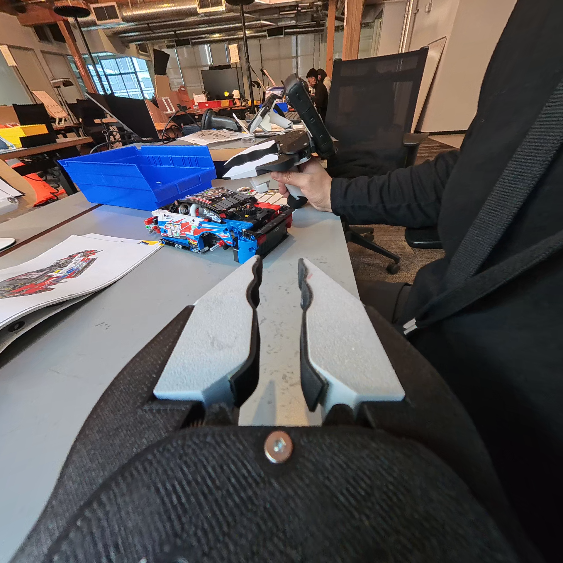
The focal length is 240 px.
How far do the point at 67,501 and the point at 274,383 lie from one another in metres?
0.15

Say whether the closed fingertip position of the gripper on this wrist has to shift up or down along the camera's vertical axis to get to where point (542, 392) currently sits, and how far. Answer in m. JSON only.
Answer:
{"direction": "down", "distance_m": 0.081}

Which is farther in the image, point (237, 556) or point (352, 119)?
point (352, 119)

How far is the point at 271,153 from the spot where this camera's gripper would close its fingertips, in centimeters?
34.2

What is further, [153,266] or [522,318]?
[153,266]

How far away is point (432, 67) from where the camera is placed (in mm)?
4455

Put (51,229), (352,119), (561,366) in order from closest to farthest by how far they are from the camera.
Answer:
(561,366) → (51,229) → (352,119)

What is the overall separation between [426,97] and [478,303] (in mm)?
6466

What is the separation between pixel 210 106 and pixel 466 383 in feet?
19.11

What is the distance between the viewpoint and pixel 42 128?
181.6 centimetres

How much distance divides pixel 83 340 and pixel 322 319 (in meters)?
0.27

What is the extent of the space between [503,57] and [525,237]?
0.541 ft

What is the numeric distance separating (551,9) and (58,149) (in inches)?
98.94

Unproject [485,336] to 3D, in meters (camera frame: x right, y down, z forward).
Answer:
(0.154, 0.041, 0.178)

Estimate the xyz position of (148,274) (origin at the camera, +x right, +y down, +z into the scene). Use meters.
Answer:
(-0.186, -0.009, 0.329)

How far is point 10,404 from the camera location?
0.623 feet

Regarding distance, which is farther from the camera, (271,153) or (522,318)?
(271,153)

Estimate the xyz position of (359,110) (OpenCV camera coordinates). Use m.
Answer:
(0.408, -0.897, 1.242)

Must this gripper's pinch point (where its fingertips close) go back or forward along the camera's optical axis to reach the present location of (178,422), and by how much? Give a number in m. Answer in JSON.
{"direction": "back", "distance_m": 0.095}

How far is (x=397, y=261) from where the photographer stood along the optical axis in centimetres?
135.4

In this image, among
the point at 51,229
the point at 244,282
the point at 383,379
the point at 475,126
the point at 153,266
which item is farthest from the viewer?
the point at 51,229

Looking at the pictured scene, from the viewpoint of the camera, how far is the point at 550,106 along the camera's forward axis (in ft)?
0.44

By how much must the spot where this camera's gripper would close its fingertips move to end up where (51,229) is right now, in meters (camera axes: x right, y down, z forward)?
(-0.480, -0.094, 0.341)

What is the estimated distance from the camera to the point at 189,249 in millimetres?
377

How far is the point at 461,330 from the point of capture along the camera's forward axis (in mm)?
200

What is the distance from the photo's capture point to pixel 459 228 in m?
0.21

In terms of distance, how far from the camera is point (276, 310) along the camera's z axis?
25.7 cm
